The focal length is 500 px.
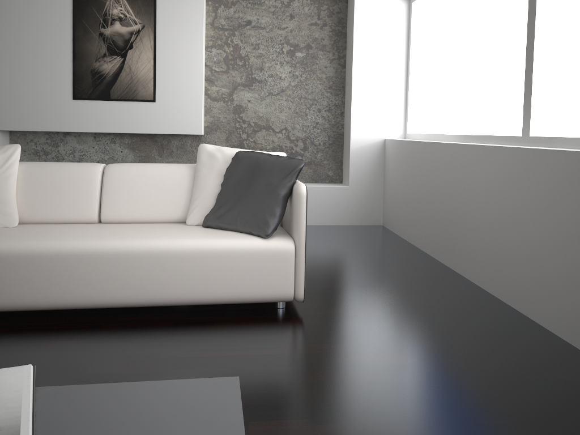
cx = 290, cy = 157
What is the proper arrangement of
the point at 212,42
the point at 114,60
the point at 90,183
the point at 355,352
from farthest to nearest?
the point at 212,42, the point at 114,60, the point at 90,183, the point at 355,352

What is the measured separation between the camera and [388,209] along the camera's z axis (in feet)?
15.8

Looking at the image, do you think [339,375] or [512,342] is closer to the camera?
[339,375]

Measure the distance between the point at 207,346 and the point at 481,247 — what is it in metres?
1.80

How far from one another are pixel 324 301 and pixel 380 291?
15.5 inches

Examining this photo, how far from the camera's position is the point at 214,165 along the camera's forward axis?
2.98 meters

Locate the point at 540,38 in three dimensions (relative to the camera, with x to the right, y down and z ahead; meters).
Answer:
(1.46, -0.69, 2.90)

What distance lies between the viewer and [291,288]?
8.26 feet

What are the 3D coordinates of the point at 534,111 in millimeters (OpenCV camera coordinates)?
(1431, -271, 2921)

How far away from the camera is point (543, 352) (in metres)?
2.15

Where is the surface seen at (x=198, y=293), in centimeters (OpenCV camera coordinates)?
(-45, 66, 244)

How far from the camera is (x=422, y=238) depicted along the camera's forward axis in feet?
13.1

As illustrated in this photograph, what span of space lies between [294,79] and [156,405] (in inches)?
167

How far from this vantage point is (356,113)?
4933mm

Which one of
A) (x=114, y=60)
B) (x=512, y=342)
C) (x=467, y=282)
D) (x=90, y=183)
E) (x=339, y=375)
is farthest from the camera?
(x=114, y=60)

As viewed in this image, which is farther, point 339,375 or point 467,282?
point 467,282

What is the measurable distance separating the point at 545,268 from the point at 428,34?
10.2 feet

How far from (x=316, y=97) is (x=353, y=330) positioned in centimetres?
316

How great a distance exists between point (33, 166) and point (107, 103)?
1824 millimetres

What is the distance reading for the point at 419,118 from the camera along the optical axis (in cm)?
501

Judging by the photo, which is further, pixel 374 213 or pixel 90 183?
pixel 374 213

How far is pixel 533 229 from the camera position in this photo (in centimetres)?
254

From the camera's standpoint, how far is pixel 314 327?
2.37m
